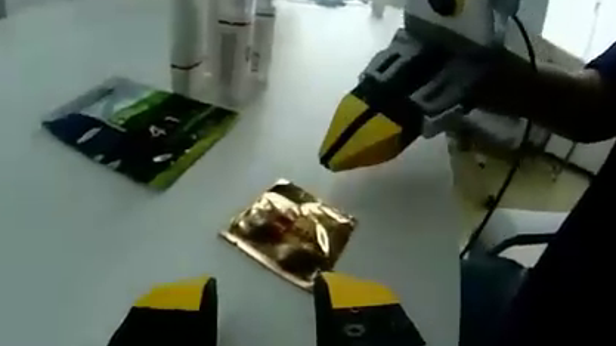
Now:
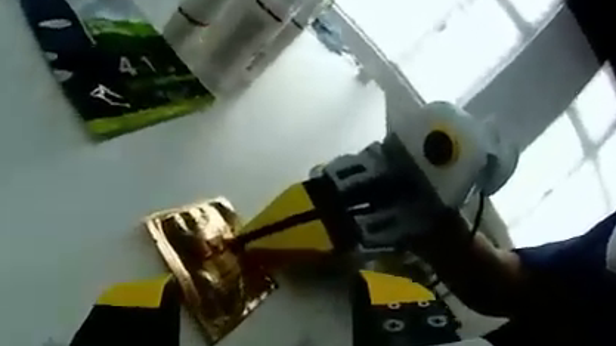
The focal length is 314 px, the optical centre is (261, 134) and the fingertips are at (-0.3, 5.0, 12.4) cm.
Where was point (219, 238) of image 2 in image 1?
[289, 211]
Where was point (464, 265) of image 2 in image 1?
[542, 99]
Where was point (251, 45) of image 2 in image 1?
[238, 55]
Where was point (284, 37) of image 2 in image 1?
[262, 31]
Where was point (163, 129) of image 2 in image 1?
[209, 156]
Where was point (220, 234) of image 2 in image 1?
[289, 208]
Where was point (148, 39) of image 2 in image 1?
[164, 102]
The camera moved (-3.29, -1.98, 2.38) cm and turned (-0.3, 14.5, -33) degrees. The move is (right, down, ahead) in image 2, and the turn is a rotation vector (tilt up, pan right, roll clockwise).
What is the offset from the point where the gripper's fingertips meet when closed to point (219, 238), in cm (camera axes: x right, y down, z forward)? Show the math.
In image 1: (289, 211)
Lens distortion: small
Without the rotation = (289, 211) rotated by (0.3, -14.5, 33) degrees = (166, 192)
Disparity in x = 166 − 219 = -53 px
Pixels from centre = 166 − 261 = -95 px
Depth = (focal length × move right − pixels from centre × move ahead) / disparity = (314 × (-3.29) − (-95) × 2.38) / (-53) = (-1033.06 − (-226.1)) / (-53) = -806.96 / (-53) = 15.2 cm
Right of the camera ≈ -2.1 cm
Down from the camera ≈ 5.3 cm
From the fingertips = (right, down, depth) − fingertips = (-2.1, 5.3, 15.2) − (-0.3, 5.0, 12.4) = (-1.8, 0.3, 2.8) cm
Is that point where the fingertips would close? no
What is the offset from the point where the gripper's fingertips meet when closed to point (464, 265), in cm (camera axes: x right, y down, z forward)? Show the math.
In image 1: (542, 99)
Lens distortion: too large to triangulate
Depth by eye ≈ 22.6 cm
Right of the camera ≈ 18.7 cm
Down from the camera ≈ 12.0 cm
From the fingertips = (right, down, depth) − fingertips = (18.7, 12.0, 22.6) − (-0.3, 5.0, 12.4) = (19.0, 7.0, 10.2) cm
Is that point where the fingertips would close? no
